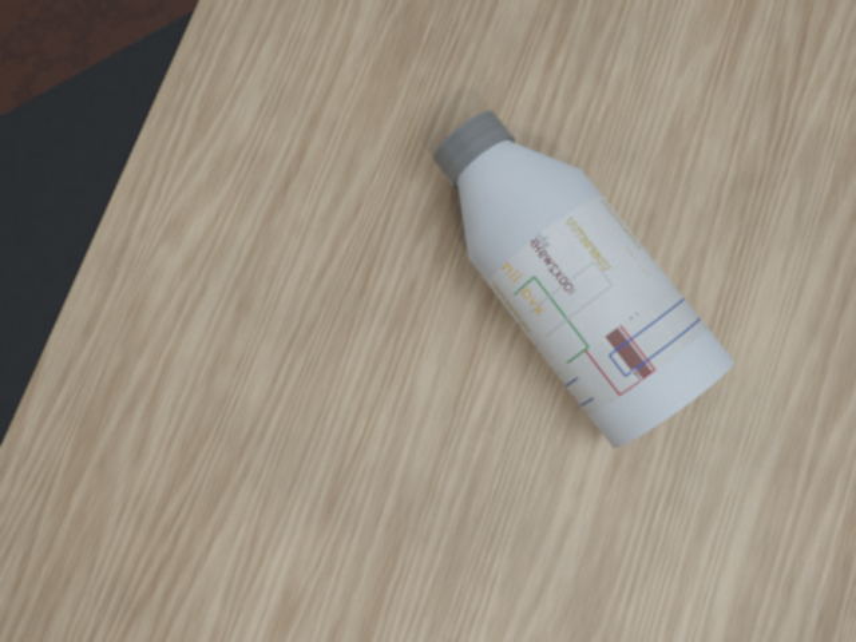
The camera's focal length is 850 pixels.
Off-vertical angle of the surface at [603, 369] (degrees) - 49°
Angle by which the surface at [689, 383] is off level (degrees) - 3°
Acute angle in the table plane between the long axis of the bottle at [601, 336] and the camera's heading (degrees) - 39°
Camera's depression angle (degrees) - 80°
